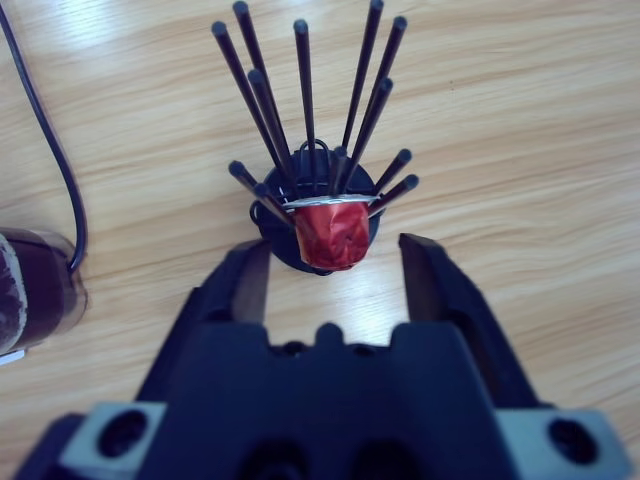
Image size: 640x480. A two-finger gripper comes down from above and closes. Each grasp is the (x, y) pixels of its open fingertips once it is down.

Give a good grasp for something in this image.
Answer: [[366, 179], [395, 227]]

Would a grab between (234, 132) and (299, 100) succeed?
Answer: Yes

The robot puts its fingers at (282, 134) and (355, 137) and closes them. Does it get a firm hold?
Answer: No

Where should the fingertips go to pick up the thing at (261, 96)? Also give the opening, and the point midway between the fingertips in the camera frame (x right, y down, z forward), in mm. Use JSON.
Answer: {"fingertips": [[229, 129], [299, 95]], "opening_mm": 33, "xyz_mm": [-27, -61, 128]}

